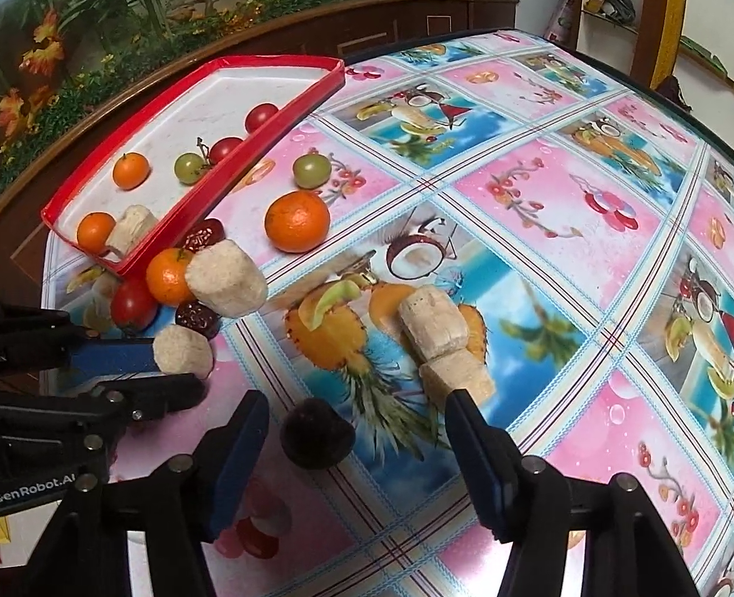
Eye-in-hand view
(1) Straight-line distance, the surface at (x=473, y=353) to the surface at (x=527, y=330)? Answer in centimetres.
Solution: 3.1cm
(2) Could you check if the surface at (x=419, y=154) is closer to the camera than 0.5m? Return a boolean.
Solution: true
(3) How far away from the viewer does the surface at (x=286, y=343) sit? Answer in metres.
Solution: 0.160m
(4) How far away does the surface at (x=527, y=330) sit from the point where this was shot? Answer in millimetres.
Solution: 151mm
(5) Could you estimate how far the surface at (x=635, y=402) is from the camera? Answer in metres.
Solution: 0.123m
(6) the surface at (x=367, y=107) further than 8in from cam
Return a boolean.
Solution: true
